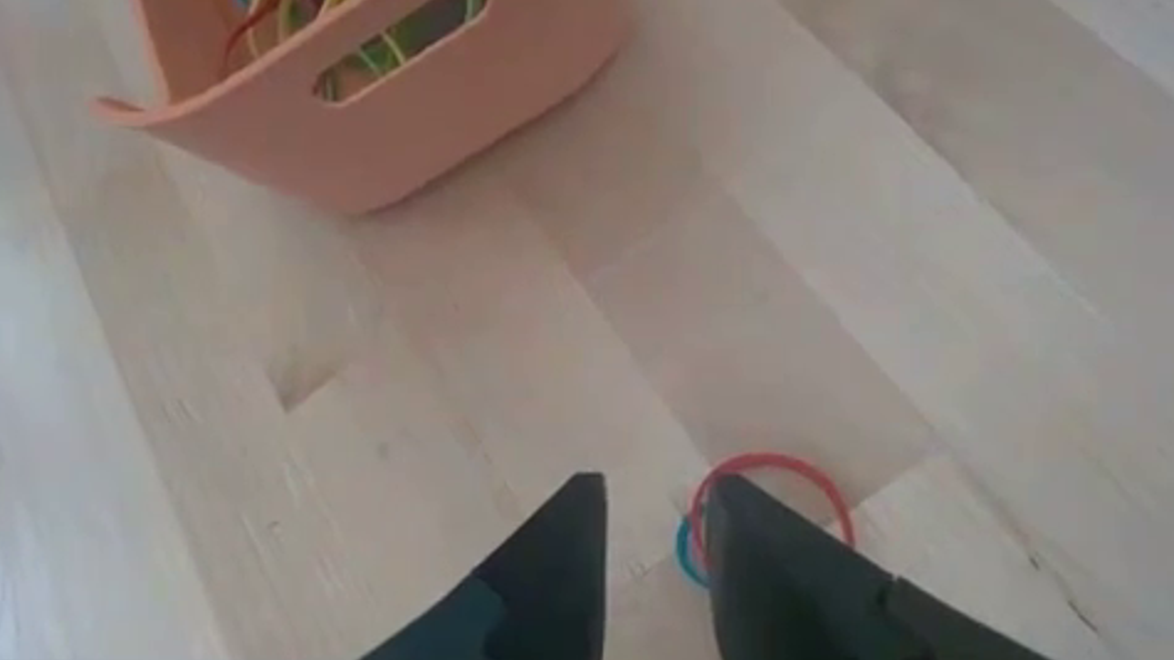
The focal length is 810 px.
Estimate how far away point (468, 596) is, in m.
0.072
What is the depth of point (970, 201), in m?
0.197
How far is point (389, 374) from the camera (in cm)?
23.4
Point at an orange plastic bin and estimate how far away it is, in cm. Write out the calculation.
Pixel: (507, 72)
Edges: (156, 81), (584, 81)
Span in pixels = 584 - 156 = 428 px
Physical span ≈ 11.7 cm
Depth = focal length × physical span / span in pixels = 810 × 11.7 / 428 = 22.1 cm
